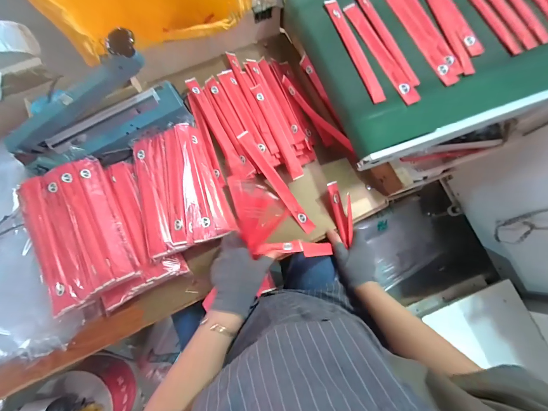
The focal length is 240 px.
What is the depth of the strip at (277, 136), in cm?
49.8
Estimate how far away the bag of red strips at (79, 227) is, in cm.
41.4
